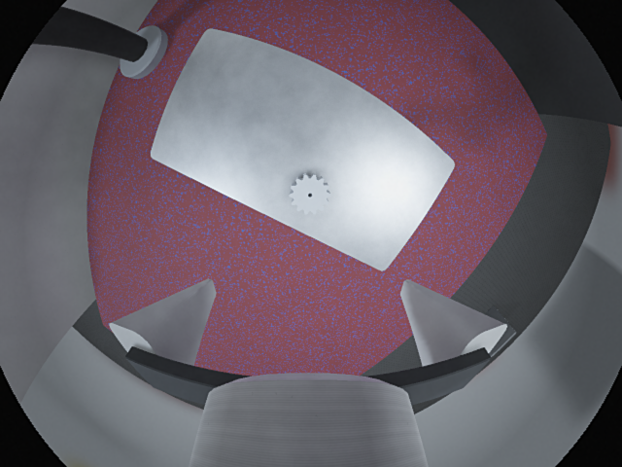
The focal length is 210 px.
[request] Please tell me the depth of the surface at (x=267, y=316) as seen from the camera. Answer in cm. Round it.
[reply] Roughly 36 centimeters.
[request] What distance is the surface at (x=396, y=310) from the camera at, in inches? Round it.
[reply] 14 inches from the camera.
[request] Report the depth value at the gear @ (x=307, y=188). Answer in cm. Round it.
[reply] The gear @ (x=307, y=188) sits about 25 centimeters away.
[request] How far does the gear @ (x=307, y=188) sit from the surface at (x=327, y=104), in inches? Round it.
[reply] Just about 4 inches.
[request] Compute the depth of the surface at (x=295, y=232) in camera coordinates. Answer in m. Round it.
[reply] That's 0.29 meters.
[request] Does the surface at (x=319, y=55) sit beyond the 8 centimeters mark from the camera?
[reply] yes
